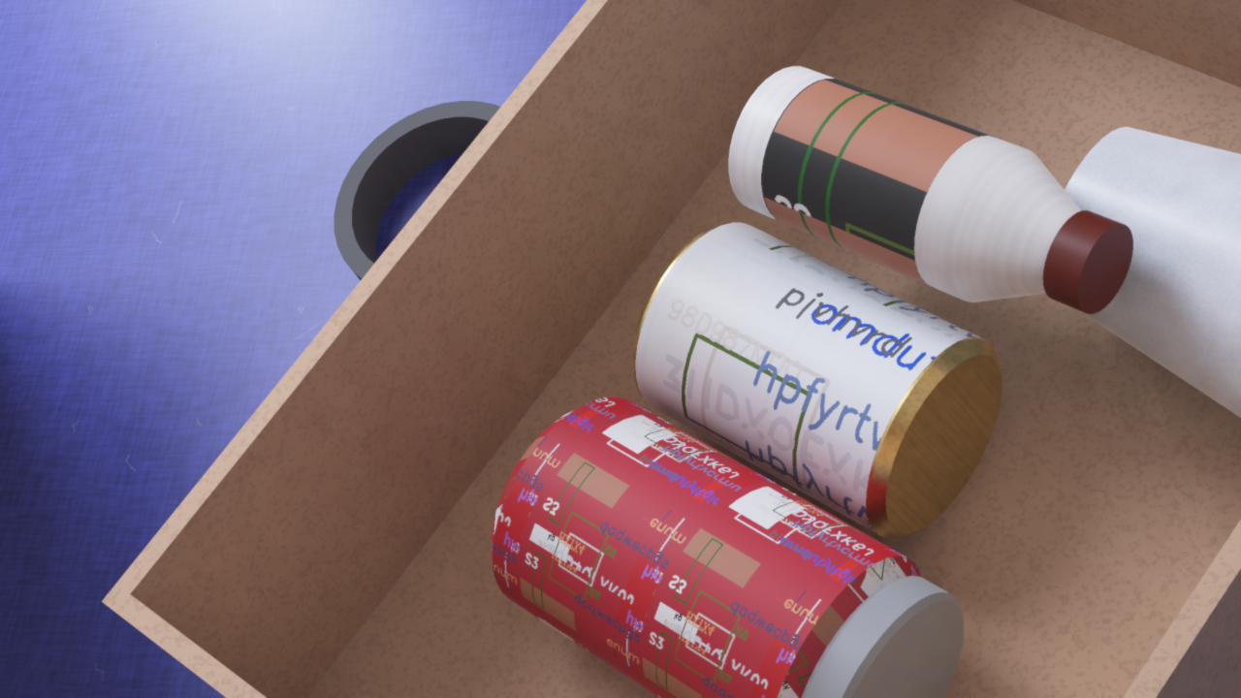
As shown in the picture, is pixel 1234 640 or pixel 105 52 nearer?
pixel 1234 640

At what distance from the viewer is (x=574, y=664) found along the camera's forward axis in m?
0.75

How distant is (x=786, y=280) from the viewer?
2.346 feet

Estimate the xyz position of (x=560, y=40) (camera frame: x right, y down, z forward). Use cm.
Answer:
(-2.1, -10.8, 73.9)

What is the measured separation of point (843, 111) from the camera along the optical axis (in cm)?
70.1

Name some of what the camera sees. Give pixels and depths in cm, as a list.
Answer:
- can [817,377]: 69.1 cm

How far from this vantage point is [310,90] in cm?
93.5

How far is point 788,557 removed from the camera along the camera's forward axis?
656mm

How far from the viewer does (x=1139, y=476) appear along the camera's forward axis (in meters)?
0.72

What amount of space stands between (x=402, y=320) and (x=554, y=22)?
0.23m

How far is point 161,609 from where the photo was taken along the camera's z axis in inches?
27.41

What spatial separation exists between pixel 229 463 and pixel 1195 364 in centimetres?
31.3

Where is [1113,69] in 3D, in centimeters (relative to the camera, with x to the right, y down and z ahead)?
(18.6, -10.6, 80.1)

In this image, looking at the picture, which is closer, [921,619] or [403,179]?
[921,619]

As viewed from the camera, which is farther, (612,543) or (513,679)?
(513,679)

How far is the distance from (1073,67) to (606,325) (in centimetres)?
20.4

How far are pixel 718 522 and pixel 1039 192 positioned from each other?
144mm

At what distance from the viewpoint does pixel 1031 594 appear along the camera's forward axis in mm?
708
